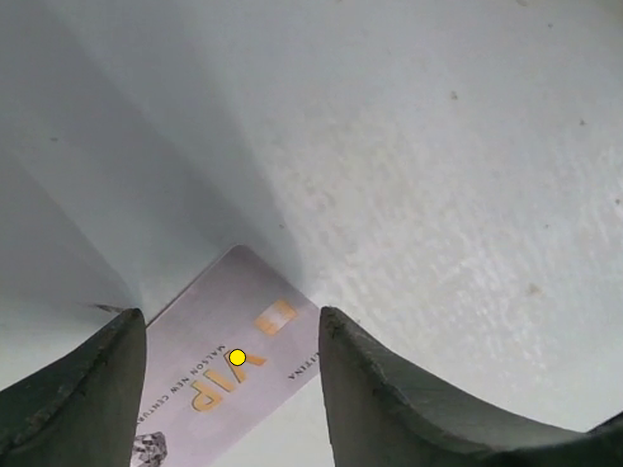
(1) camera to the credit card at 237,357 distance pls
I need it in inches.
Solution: 7 inches
